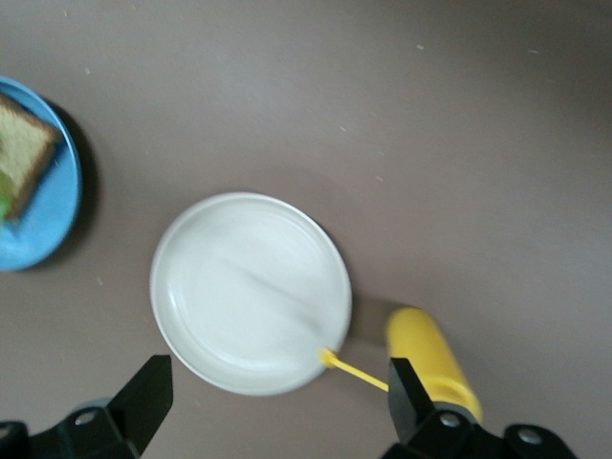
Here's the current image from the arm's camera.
To line up on the blue plate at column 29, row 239, the camera view shows the gripper should go up.
Along the tool axis, the blue plate sits beyond the tool tip by 23.9 centimeters.
With respect to the fingers, the blue plate is located on the left.
